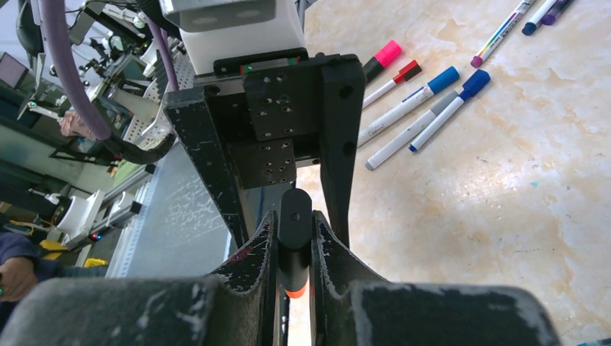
[request] depth check: the spot at (67, 109) beyond the spot at (229, 107)? Write 1 for yes and 0 for no.
[reply] 1
[request] How far is the spot at (229, 107) to the spot at (498, 267)? [m]
[reply] 0.227
[request] Range to the spot at (278, 149)? [m]
[reply] 0.198
[request] please estimate depth for the spot at (189, 192)
[m]
[reply] 0.640
[request] Compute the norm of the vector from the spot at (67, 109) to the spot at (278, 149). [m]
[reply] 3.628
[request] How far away from the viewer does the spot at (576, 228) sit? [m]
[reply] 0.216
[request] What distance separates the spot at (137, 215) from the camera? [m]
[reply] 0.771
[request] What is the distance between the camera and the spot at (498, 267)? [m]
[reply] 0.236
